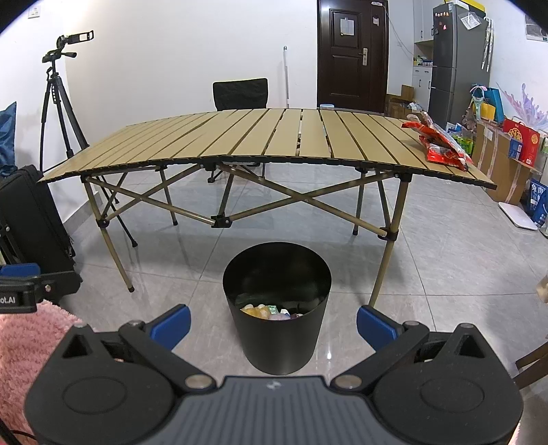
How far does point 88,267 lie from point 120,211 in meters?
0.56

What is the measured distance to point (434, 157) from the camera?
1.330 ft

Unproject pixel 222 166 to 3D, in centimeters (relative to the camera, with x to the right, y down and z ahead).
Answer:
(-10.9, -16.4, 49.1)

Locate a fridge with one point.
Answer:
(456, 62)

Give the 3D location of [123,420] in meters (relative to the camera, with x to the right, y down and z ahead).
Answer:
(-0.032, 0.036, 0.036)

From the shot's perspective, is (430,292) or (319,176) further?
(319,176)

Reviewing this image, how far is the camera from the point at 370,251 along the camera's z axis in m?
0.96

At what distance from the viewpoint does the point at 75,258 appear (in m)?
0.97

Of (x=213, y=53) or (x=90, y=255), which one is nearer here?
(x=90, y=255)

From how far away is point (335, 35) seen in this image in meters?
2.93

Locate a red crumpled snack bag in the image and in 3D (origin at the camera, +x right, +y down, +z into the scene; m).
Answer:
[442,144], at (0.344, -0.212, 0.411)

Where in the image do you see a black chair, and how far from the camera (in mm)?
(240,94), 1397 mm

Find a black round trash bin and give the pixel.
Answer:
(277,308)

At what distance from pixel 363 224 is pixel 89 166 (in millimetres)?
675

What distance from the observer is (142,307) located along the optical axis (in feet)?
2.53

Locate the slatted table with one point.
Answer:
(240, 137)

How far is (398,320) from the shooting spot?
707 mm

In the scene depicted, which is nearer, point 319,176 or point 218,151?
point 218,151

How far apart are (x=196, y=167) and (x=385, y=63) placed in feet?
14.06

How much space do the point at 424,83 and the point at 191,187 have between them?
3687 millimetres

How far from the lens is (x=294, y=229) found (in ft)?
3.57

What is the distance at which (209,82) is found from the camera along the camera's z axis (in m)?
1.76

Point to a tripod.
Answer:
(58,103)
